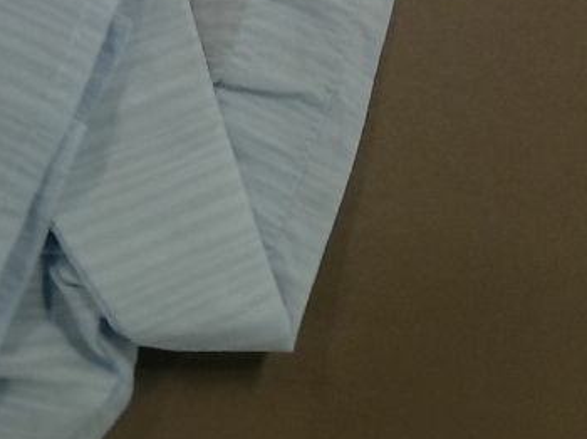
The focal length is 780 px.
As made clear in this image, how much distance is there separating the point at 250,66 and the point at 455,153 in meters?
0.066

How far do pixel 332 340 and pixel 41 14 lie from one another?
115 millimetres

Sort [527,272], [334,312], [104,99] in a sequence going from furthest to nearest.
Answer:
[527,272] > [334,312] > [104,99]

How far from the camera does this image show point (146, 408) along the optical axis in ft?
0.648

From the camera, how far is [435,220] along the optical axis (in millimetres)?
226

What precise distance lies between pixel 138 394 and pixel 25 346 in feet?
0.105

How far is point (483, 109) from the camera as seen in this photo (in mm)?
232

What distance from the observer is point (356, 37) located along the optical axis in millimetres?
217

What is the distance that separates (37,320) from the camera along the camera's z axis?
0.605ft

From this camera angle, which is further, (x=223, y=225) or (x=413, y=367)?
(x=413, y=367)

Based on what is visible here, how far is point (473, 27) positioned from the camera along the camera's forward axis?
0.760 ft

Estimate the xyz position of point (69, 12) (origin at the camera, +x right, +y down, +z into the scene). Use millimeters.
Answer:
(-56, -52, 190)

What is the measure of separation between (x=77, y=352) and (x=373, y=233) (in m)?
0.086

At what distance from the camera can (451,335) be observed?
22.6 cm

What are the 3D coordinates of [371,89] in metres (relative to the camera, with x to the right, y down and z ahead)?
(0.022, -0.036, 0.219)

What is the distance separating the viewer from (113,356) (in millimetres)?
186

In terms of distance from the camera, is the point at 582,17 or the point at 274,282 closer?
the point at 274,282

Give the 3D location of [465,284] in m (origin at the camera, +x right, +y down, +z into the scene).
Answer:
(0.049, 0.019, 0.228)

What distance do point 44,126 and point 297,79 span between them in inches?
2.69

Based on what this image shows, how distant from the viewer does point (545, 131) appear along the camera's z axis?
9.42 inches

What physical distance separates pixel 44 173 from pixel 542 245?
5.73 inches

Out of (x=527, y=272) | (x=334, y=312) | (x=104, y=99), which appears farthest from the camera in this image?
(x=527, y=272)

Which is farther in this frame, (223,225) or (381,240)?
(381,240)
